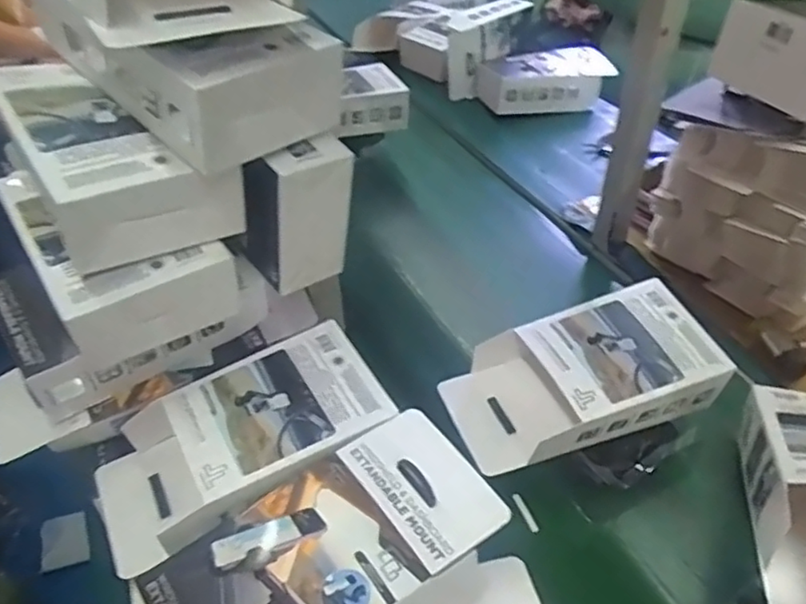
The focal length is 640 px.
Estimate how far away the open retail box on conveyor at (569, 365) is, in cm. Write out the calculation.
Edges: (452, 423), (706, 331)
Real size ≈ 27.3 cm
Size in the image = √((706 - 452)² + (423 - 331)²) = 270 px
Distance = focal length × real size / size in the image = 640 × 27.3 / 270 = 64.7 cm
